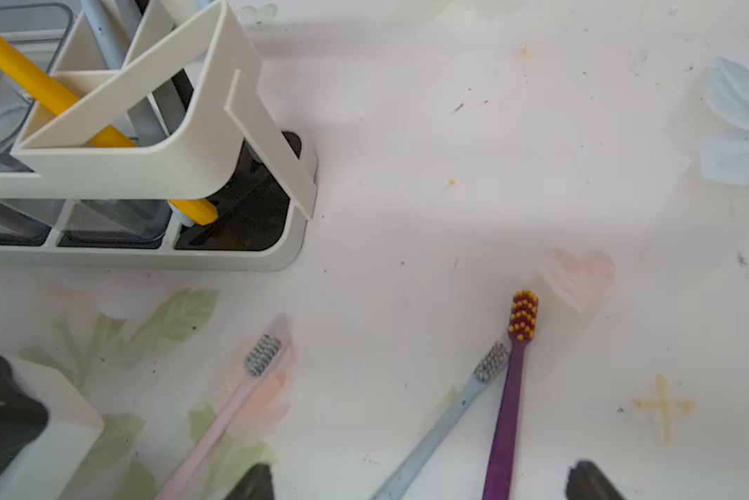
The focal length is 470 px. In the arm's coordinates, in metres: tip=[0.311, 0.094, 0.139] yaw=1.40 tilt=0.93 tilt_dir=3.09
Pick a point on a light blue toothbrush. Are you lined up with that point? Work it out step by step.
Light blue toothbrush: pixel (399, 473)
Spot straight below the gripper: (468, 473)
Gap right in the picture ≈ -0.031 m
Gap up in the picture ≈ 0.000 m
Picture right, in the arm's axes = (cos(yaw), sin(yaw)) = (cos(1.40), sin(1.40)) = (0.170, 0.985)
Picture up, in the arm's axes = (-sin(yaw), cos(yaw)) = (-0.985, 0.170)
Move = gap right · picture right + gap up · picture up = -0.031 · (0.170, 0.985) + 0.000 · (-0.985, 0.170) = (-0.005, -0.031) m
Target = tip + move = (0.311, 0.094) + (-0.005, -0.031) = (0.306, 0.063) m
Length of the move = √((-0.005)² + (-0.031)²) = 0.031 m
Lined up (within 0.02 m)? 0.031 ≥ 0.02, so no
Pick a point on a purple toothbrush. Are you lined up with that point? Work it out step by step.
Purple toothbrush: pixel (502, 458)
Spot straight below the gripper: (468, 473)
Gap right in the picture ≈ 0.016 m
Gap up in the picture ≈ 0.006 m
Picture right, in the arm's axes = (cos(yaw), sin(yaw)) = (cos(1.40), sin(1.40)) = (0.170, 0.985)
Picture up, in the arm's axes = (-sin(yaw), cos(yaw)) = (-0.985, 0.170)
Move = gap right · picture right + gap up · picture up = 0.016 · (0.170, 0.985) + 0.006 · (-0.985, 0.170) = (-0.003, 0.017) m
Target = tip + move = (0.311, 0.094) + (-0.003, 0.017) = (0.308, 0.111) m
Length of the move = √((-0.003)² + 0.017²) = 0.017 m
Lined up (within 0.02 m)? 0.017 < 0.02, so yes
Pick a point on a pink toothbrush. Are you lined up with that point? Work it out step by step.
Pink toothbrush: pixel (203, 444)
Spot straight below the gripper: (468, 473)
Gap right in the picture ≈ -0.133 m
Gap up in the picture ≈ 0.011 m
Picture right, in the arm's axes = (cos(yaw), sin(yaw)) = (cos(1.40), sin(1.40)) = (0.170, 0.985)
Picture up, in the arm's axes = (-sin(yaw), cos(yaw)) = (-0.985, 0.170)
Move = gap right · picture right + gap up · picture up = -0.133 · (0.170, 0.985) + 0.011 · (-0.985, 0.170) = (-0.033, -0.129) m
Target = tip + move = (0.311, 0.094) + (-0.033, -0.129) = (0.278, -0.035) m
Length of the move = √((-0.033)² + (-0.129)²) = 0.133 m
Lined up (within 0.02 m)? 0.133 ≥ 0.02, so no
